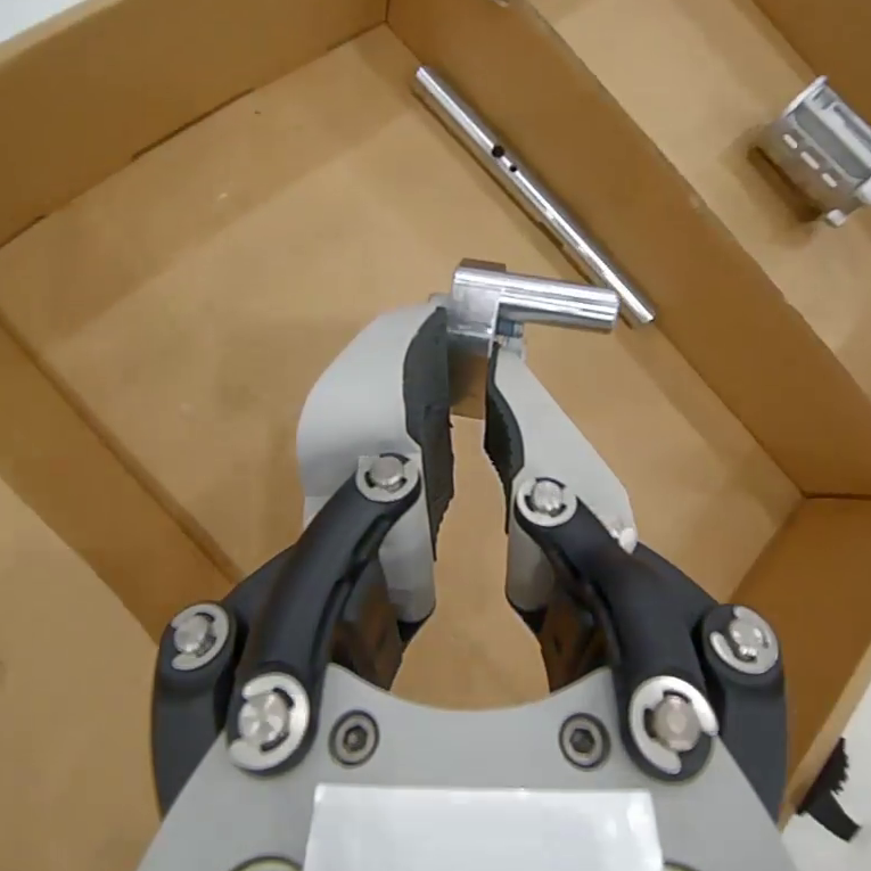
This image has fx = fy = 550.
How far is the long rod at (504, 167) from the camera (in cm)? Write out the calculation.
True span ≈ 15.2 cm
Edge pixels: (416, 71), (649, 324)
Span in pixels = √((649 − 416)² + (324 − 71)²) = 344 px
Distance = focal length × true span / span in pixels = 550 × 15.2 / 344 = 24.3 cm
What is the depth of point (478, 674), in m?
0.204
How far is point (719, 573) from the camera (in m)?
0.239
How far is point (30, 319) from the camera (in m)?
0.188
